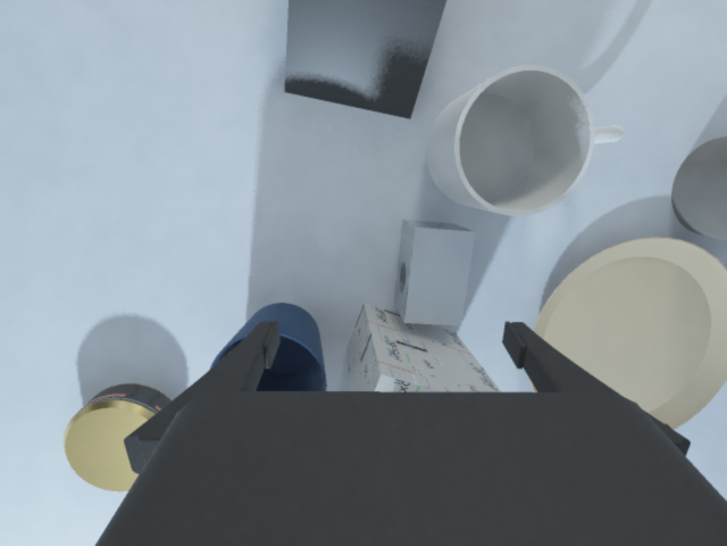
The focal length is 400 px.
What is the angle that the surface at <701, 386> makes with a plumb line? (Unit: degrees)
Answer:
57 degrees
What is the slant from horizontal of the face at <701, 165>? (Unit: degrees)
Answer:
87 degrees
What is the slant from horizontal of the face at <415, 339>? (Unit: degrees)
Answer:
90 degrees
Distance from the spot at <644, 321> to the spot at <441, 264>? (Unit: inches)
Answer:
8.5 inches
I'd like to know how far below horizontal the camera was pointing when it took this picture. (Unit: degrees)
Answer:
76 degrees
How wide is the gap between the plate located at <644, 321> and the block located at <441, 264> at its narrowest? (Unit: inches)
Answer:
3.0 inches
